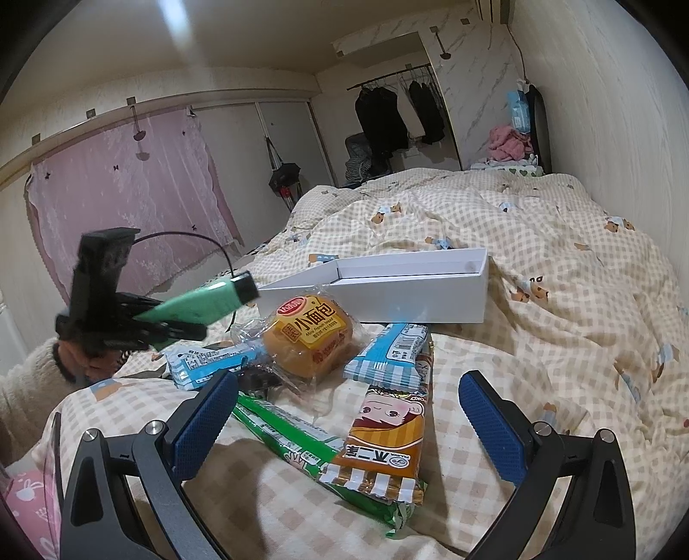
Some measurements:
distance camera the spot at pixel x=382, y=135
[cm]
Around 218.0 cm.
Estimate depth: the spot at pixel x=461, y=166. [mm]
The camera is 1928 mm from the spot at pixel x=461, y=166.
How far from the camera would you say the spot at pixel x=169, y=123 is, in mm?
The spot at pixel x=169, y=123 sits about 1277 mm away.
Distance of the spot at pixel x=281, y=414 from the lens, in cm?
Roughly 14.4 cm.
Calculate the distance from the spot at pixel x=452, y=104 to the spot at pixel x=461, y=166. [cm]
55.7 cm
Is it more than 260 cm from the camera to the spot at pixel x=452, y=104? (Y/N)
N
